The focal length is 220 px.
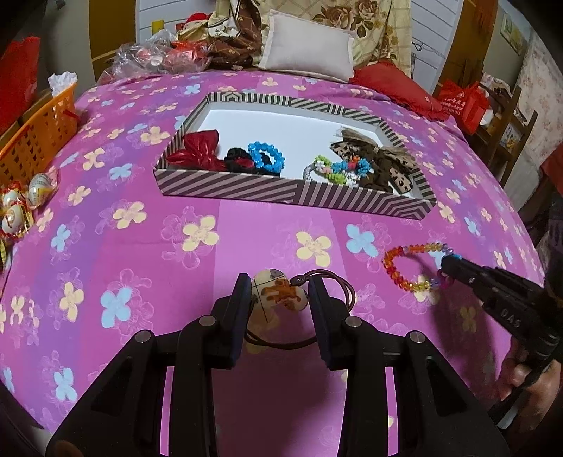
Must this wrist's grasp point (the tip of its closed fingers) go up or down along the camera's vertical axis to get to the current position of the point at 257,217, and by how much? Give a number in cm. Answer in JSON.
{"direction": "up", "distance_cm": 4.7}

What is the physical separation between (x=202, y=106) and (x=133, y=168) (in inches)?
5.88

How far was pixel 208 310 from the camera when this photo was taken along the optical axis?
0.510 ft

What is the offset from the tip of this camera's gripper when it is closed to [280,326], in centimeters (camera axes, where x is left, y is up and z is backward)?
(-0.2, -4.0, -2.5)

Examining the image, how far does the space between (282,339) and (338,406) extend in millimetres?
73

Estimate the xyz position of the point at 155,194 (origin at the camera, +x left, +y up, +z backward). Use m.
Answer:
(0.140, 0.041, -0.217)

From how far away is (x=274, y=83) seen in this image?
47.2 cm

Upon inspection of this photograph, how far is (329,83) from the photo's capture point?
539mm

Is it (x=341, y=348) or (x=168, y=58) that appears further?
(x=168, y=58)

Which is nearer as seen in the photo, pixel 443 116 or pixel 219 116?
pixel 219 116

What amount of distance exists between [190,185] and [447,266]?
267 mm

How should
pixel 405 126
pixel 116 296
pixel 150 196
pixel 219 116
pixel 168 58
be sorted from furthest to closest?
pixel 168 58
pixel 405 126
pixel 219 116
pixel 150 196
pixel 116 296

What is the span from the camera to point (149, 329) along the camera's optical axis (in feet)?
0.45

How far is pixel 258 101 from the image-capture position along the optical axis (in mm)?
334

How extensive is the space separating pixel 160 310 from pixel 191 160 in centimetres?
15.8

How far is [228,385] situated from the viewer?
123mm

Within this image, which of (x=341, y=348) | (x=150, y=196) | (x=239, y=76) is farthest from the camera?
(x=239, y=76)

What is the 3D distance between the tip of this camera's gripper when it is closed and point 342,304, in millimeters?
48

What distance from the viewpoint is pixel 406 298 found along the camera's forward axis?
17.9 centimetres

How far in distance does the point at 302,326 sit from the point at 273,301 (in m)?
0.05

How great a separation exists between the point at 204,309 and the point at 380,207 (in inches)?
8.16

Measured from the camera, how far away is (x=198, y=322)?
7.6 cm

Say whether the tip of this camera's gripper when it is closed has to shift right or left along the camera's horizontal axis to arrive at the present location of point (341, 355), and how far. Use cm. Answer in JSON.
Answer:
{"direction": "right", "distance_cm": 2.3}

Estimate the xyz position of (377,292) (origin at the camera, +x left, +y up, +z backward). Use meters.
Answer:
(-0.092, -0.058, -0.181)

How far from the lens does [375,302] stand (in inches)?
6.88

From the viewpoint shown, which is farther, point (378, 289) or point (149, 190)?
point (149, 190)

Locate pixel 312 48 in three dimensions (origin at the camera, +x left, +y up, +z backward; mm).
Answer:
(-144, 754, -659)
